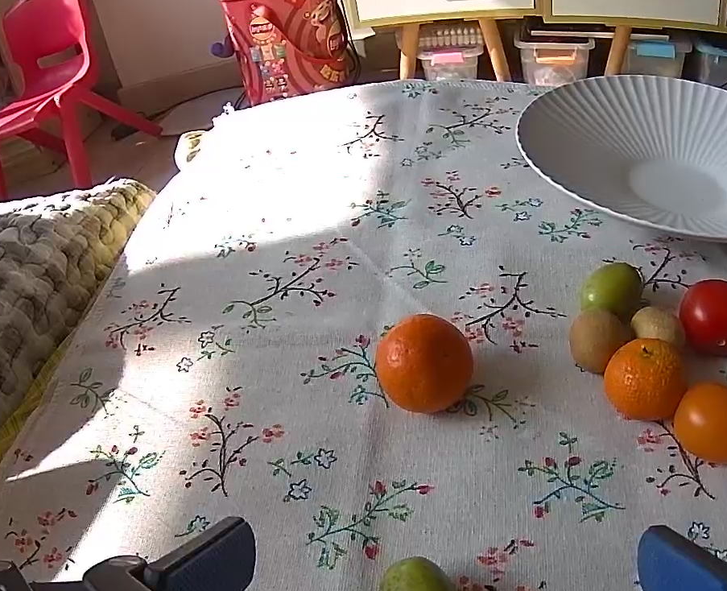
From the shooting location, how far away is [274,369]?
291 millimetres

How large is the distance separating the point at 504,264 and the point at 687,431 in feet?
0.455

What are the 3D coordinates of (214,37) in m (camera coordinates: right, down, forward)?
(-0.418, -0.709, 1.500)

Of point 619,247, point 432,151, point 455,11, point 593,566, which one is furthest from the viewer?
point 455,11

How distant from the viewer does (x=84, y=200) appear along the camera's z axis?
43.5 cm

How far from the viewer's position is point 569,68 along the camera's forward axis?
1.201 meters

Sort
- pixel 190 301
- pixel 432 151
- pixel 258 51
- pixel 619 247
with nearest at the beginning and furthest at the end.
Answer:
1. pixel 619 247
2. pixel 190 301
3. pixel 432 151
4. pixel 258 51

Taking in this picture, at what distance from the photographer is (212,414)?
0.911 feet

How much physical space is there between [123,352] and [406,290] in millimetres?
161

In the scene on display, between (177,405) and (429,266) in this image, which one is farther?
(429,266)

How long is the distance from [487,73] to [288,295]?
1118mm

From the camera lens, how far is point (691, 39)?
1108mm

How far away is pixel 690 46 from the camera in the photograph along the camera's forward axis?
110.9cm

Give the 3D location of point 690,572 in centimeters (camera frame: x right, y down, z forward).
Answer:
(6.1, 5.1, 9.2)

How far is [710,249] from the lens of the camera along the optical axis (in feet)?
0.999

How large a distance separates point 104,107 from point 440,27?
765mm

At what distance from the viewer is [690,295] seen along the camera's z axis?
251 mm

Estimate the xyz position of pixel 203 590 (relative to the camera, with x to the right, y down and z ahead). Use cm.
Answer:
(-3.5, 5.9, 11.0)

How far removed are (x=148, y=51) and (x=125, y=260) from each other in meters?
1.432

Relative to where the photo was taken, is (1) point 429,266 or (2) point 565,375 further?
(1) point 429,266

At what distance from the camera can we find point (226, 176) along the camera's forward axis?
1.443 feet

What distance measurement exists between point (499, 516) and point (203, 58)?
1.611 m
